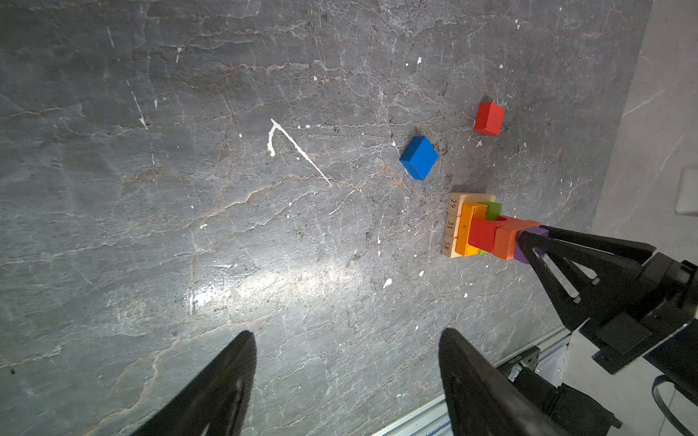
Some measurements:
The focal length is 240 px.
In OpenGL-style texture coordinates with v = 0 at the bottom of the image, which has the smaller v, the purple cube at 539,230 or the blue cube at 420,156?
the purple cube
Which vertical rule-of-thirds line is the red cube at 490,114 farther from: right or left?
left
Scanning this photo from bottom to top, which do you reach first, the red cube at 490,114 or the purple cube at 539,230?
the purple cube
A sideways reach starts at the purple cube at 539,230 and ends at the blue cube at 420,156. Which image direction is that, right or left?
left
Suppose a calibration error shifted a marker from the purple cube at 539,230 to the blue cube at 420,156. In which direction is the shift, right or left?
left
